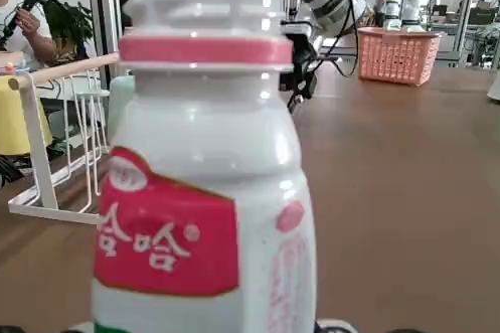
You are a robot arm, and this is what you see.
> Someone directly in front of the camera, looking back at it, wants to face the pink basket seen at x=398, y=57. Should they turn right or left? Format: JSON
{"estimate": "left"}
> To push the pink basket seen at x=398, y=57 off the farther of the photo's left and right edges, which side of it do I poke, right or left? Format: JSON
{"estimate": "right"}
